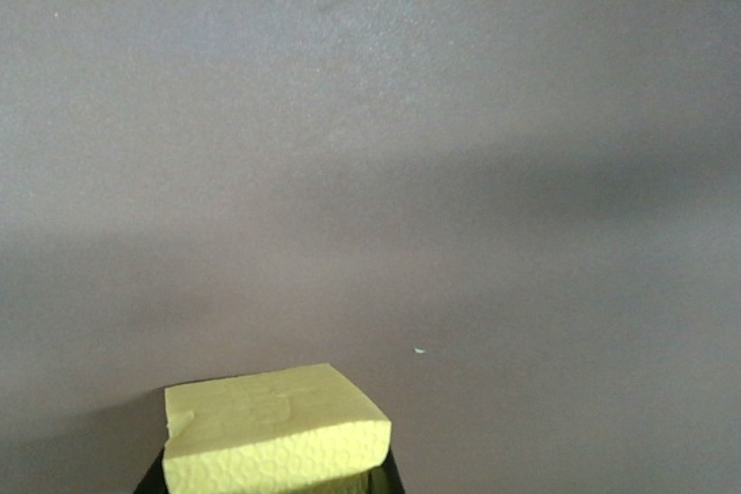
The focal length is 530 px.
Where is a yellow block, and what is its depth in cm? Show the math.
Pixel: (272, 452)
Edge pixels: (167, 485), (365, 485)
Size in the image = 365 - 167 = 198 px
True size ≈ 5.0 cm
Depth = focal length × true size / size in the image = 530 × 5.0 / 198 = 13.4 cm
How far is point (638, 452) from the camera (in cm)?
23.1
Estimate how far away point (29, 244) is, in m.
0.167
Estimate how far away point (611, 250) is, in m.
0.205
